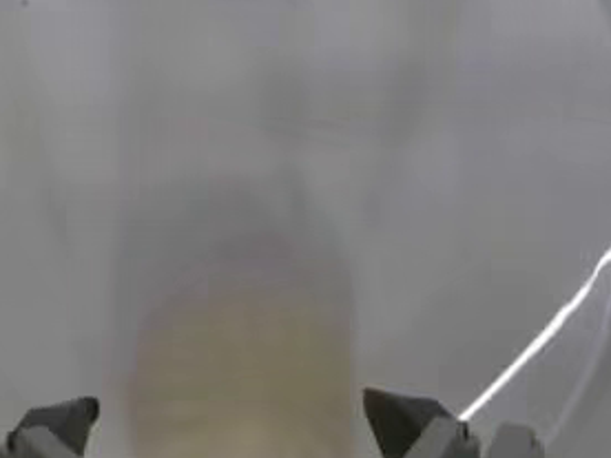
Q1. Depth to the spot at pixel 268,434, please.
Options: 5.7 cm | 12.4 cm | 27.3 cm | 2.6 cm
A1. 27.3 cm

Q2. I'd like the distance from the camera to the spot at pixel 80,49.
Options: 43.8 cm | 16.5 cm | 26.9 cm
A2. 26.9 cm

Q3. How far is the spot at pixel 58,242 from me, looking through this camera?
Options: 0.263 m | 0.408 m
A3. 0.263 m

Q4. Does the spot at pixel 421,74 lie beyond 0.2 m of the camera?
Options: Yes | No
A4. Yes

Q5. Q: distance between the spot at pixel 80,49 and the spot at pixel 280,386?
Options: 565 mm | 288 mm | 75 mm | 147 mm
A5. 147 mm

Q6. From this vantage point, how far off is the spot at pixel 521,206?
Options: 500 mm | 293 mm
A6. 293 mm

